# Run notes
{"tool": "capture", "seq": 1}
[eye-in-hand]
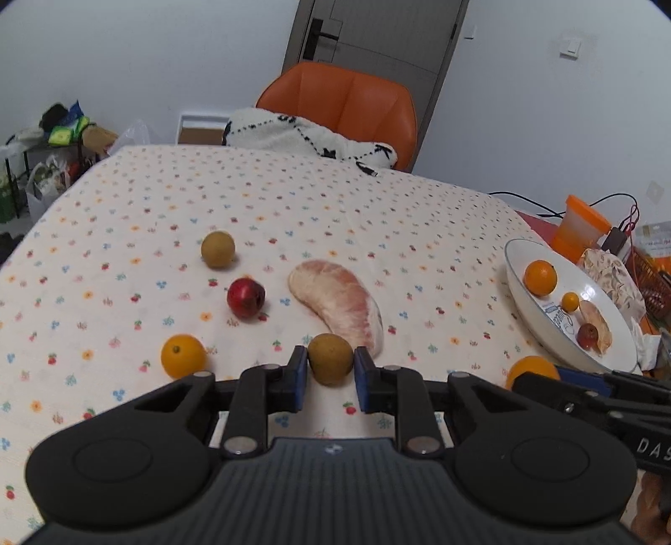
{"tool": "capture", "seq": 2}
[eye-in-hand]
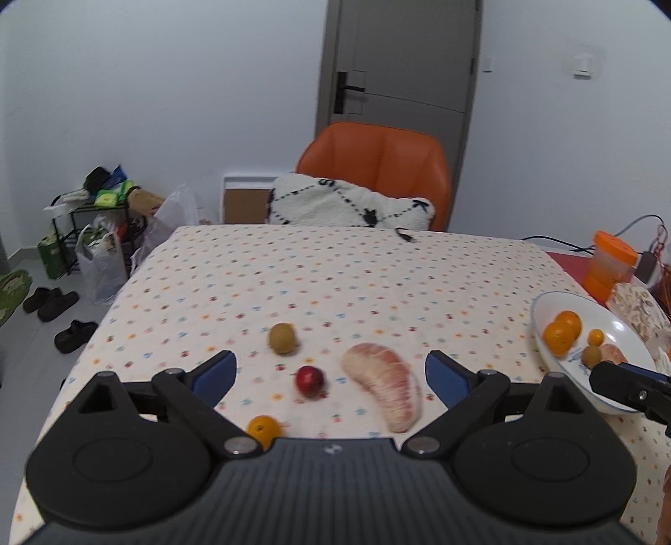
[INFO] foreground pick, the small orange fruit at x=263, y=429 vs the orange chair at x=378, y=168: the small orange fruit
